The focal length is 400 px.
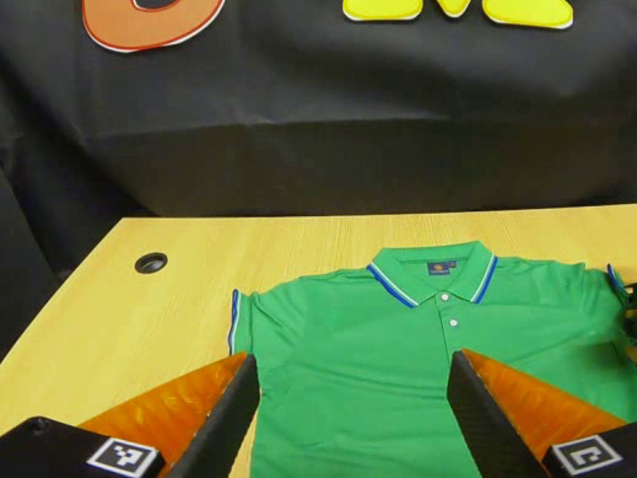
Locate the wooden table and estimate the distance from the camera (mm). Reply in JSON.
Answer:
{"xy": [118, 333], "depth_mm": 436}

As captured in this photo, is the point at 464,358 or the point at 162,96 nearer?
the point at 464,358

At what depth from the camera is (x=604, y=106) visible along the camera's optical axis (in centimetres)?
45.8

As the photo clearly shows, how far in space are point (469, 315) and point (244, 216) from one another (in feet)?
1.376

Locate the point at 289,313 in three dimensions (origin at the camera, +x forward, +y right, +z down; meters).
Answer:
(0.459, -0.036, 0.101)

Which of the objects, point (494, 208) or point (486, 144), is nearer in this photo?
point (486, 144)

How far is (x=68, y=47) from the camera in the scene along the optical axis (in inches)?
18.87

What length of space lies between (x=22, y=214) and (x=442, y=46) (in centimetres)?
80.7

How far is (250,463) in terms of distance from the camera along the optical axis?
289 mm

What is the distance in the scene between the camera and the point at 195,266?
55.8 centimetres

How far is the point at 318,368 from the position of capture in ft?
1.249

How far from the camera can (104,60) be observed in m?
0.497

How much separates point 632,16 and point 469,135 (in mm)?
359

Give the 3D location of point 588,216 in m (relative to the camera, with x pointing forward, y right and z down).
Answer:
(0.561, 0.463, -0.034)

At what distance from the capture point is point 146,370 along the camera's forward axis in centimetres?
38.7

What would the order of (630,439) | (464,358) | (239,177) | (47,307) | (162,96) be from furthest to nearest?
(239,177) > (162,96) > (47,307) > (464,358) > (630,439)

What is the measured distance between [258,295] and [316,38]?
39.1 cm

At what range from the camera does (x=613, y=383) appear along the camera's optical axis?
282mm

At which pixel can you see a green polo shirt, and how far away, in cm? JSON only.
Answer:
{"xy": [363, 444], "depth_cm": 29.9}
